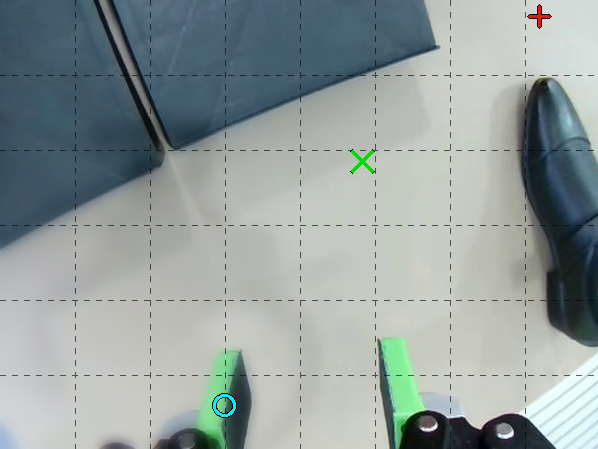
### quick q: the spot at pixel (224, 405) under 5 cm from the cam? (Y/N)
N

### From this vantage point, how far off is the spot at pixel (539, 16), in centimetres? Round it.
42

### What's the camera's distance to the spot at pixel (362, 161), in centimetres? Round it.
40

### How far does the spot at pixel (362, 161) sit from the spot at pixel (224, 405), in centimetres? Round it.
31

